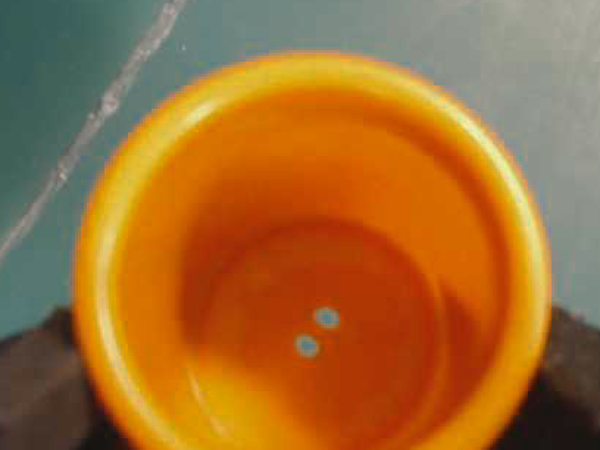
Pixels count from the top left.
Query: how far away is the orange cup at pixel (312, 283) from point (227, 315)
Answer in inches.
Result: 0.6 inches
Query: Depth estimate for point (541, 127), please. Answer in inches.
Result: 11.6 inches
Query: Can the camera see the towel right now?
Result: No
Query: What's the spatial distance between point (522, 102) and point (38, 169) (inches)?
Result: 5.9 inches
